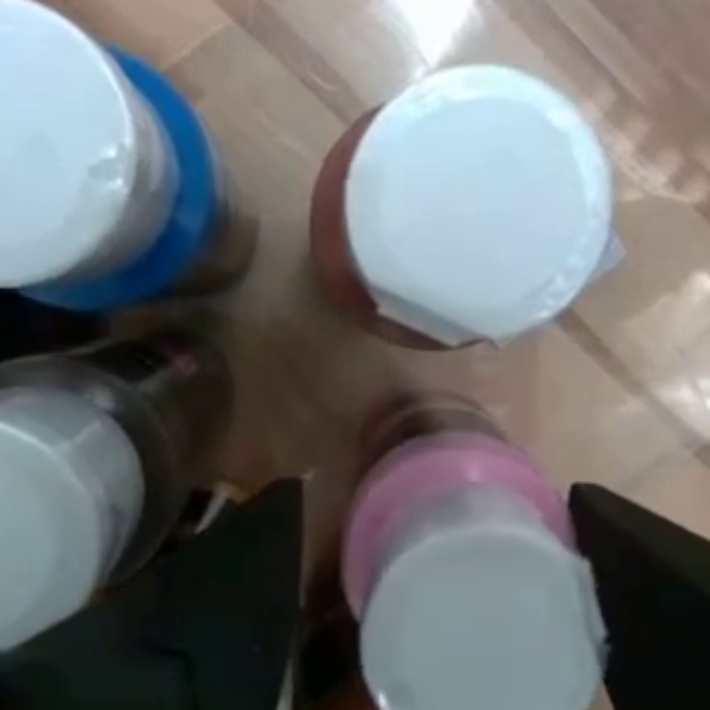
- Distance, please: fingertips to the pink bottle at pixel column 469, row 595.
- The pink bottle at pixel column 469, row 595 is 3.6 cm away.
